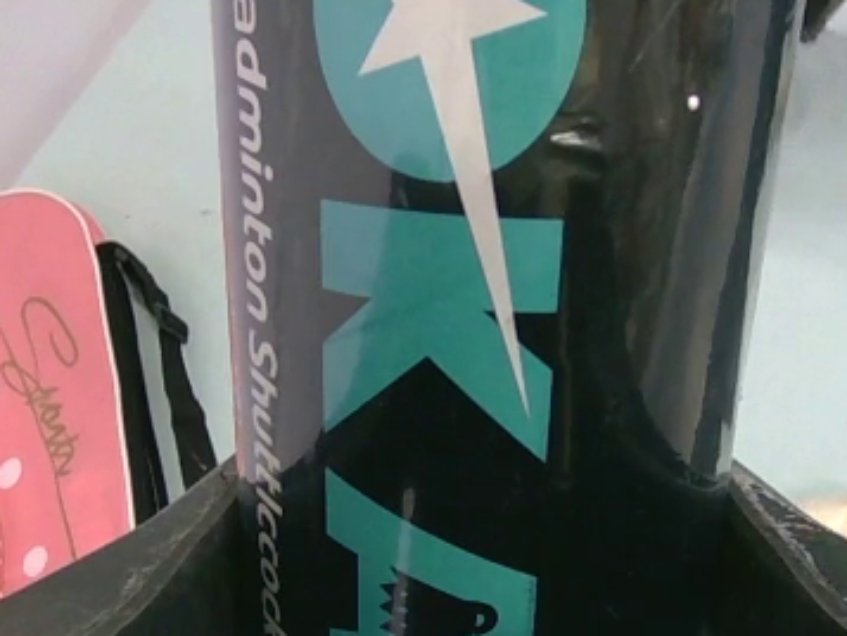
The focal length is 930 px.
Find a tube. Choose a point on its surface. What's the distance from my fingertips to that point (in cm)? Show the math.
Where the fingertips would meet: pixel (490, 471), depth ≈ 14.9 cm
Tube: pixel (506, 8), depth ≈ 8.0 cm
Forward = object depth - fingertip depth = 8.0 - 14.9 = -6.9 cm
Right of the fingertips ≈ 0.2 cm
Down from the fingertips ≈ -4.8 cm
Straight-line distance = √(forward² + right² + down²) = √((-6.9)² + 0.2² + (-4.8)²) = 8.4 cm
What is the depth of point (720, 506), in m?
0.117
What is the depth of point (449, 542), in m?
0.099
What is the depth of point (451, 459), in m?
0.096
